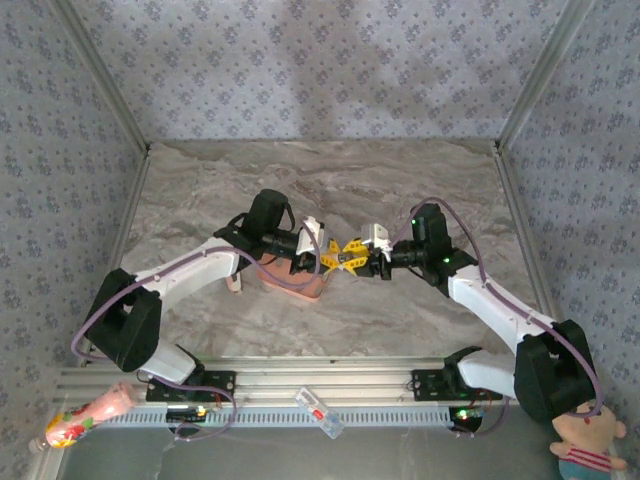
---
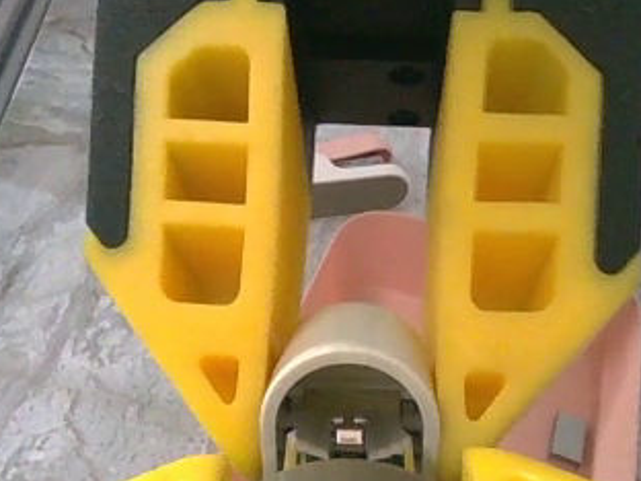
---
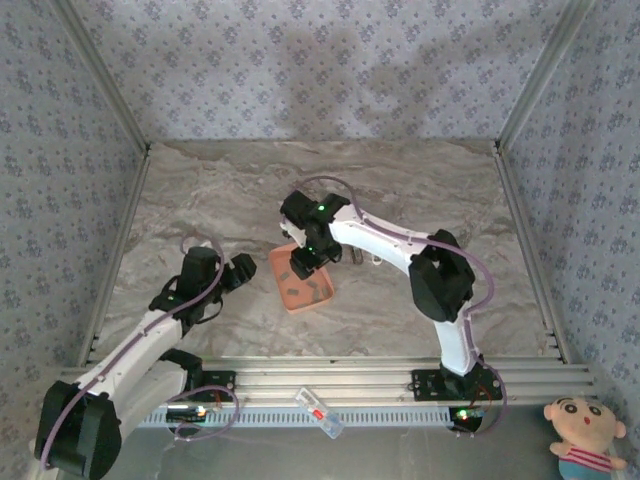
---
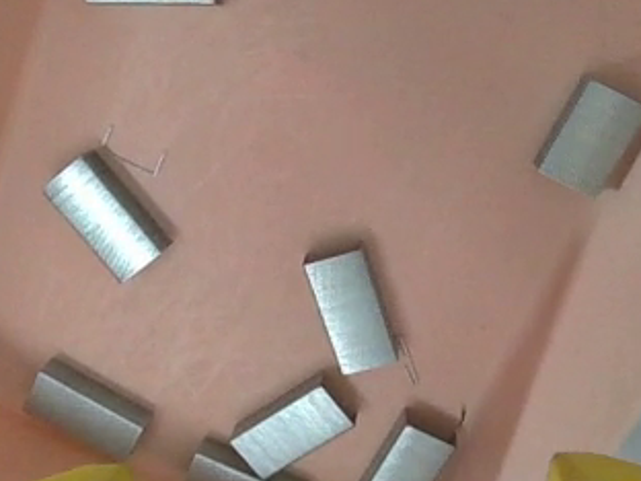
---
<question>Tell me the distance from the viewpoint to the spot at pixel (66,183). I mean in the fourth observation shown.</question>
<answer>The spot at pixel (66,183) lies at roughly 16.4 cm from the camera.</answer>
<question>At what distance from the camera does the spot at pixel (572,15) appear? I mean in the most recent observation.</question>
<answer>The range from the camera to the spot at pixel (572,15) is 14.2 cm.</answer>
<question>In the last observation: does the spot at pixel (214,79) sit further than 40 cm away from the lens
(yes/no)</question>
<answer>no</answer>
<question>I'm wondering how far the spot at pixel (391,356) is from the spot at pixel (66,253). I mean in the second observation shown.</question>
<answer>The distance of the spot at pixel (66,253) from the spot at pixel (391,356) is about 32.2 cm.</answer>
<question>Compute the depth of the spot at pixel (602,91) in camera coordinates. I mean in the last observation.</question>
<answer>The estimated depth of the spot at pixel (602,91) from the camera is 14.3 cm.</answer>
